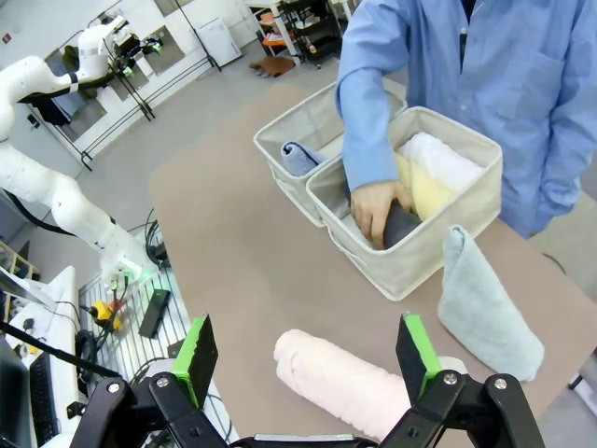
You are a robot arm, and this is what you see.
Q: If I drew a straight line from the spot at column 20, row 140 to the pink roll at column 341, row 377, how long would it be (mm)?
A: 4591 mm
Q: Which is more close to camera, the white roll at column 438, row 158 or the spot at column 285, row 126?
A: The white roll at column 438, row 158
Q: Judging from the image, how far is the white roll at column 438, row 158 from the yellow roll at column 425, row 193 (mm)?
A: 85 mm
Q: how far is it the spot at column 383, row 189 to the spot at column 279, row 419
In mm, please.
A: 406 mm
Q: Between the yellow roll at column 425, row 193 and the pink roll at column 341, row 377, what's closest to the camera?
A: The pink roll
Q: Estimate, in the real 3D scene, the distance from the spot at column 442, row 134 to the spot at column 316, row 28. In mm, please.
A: 2806 mm
